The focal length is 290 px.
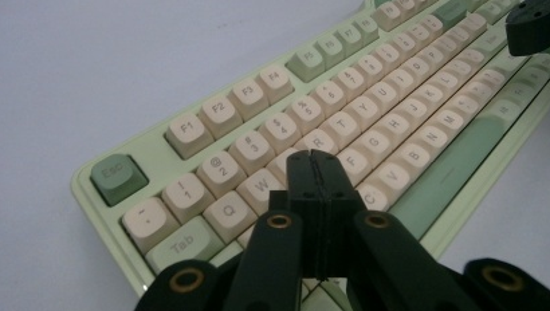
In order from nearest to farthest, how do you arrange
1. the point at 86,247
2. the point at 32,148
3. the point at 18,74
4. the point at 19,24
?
1. the point at 86,247
2. the point at 32,148
3. the point at 18,74
4. the point at 19,24

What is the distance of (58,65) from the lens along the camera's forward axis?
0.718 feet

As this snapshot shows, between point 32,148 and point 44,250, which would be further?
point 32,148

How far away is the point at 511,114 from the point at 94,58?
290 mm

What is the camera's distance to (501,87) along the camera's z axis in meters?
0.19

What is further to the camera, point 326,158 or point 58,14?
point 58,14

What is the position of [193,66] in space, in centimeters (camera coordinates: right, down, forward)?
(-6.2, -6.8, 22.4)

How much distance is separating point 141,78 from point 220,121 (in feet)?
0.34

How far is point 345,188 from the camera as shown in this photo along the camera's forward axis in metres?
0.08

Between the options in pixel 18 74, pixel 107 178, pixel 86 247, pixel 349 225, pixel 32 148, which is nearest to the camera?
pixel 349 225

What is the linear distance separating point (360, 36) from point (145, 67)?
15.8cm

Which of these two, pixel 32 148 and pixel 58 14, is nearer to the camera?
pixel 32 148

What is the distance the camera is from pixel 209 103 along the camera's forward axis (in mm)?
151

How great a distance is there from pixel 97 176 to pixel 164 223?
3.6 cm

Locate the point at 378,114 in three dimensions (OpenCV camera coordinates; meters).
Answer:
(0.060, -0.024, 0.167)

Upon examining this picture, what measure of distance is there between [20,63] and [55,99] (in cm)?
5.1

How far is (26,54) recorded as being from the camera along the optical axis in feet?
0.73

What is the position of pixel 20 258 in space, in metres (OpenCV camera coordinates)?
(-0.124, 0.050, 0.143)

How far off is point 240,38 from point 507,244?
23.3 centimetres

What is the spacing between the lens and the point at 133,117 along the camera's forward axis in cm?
19.4

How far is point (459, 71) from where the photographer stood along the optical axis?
18.9 centimetres

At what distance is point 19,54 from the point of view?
0.731 ft

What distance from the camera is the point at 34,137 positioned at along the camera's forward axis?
182 mm
